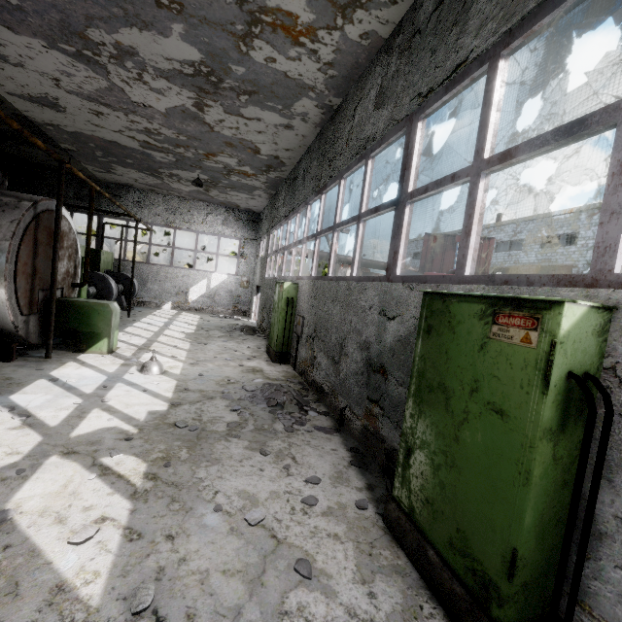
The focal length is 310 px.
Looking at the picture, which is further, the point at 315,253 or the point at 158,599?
the point at 315,253

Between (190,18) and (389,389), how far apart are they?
286 inches

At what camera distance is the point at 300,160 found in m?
10.9

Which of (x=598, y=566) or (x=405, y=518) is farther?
(x=405, y=518)

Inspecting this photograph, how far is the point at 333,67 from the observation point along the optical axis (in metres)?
6.37

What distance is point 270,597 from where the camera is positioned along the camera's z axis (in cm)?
236

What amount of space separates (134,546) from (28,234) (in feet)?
23.4

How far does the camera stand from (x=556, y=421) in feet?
6.36

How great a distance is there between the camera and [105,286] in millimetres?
12961

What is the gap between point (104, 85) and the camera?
317 inches

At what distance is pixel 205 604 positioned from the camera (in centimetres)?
225

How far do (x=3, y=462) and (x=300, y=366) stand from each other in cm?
584

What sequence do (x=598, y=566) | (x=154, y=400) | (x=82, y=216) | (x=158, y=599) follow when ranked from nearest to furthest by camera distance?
(x=598, y=566) < (x=158, y=599) < (x=154, y=400) < (x=82, y=216)

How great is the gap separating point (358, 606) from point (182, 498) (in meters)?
1.96

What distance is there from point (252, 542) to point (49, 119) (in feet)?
46.5

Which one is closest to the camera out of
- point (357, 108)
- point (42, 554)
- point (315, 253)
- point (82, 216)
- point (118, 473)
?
point (42, 554)

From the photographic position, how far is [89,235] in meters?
8.96

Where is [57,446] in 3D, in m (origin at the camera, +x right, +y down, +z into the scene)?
(-3.17, 1.70, 3.89)

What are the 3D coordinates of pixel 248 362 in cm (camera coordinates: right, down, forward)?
(-183, 152, 906)

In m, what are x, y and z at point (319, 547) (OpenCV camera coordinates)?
(0.08, 2.19, 2.87)

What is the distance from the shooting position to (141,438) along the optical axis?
4.31 metres

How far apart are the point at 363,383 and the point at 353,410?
1.95 feet

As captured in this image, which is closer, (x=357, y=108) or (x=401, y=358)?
(x=401, y=358)
